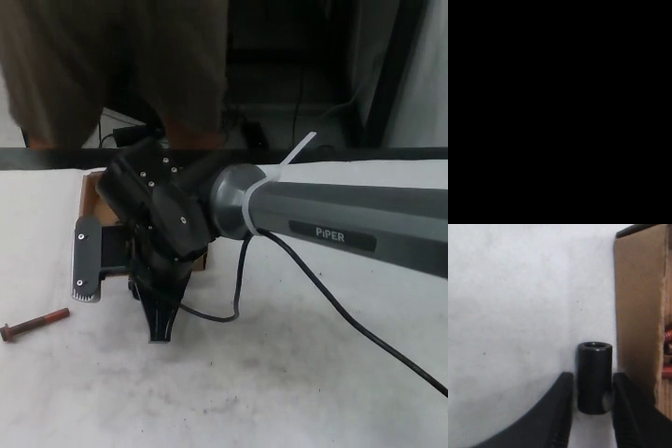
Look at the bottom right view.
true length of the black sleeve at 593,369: 0.035 m.
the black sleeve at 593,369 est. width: 0.017 m.
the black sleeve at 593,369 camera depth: 0.105 m.
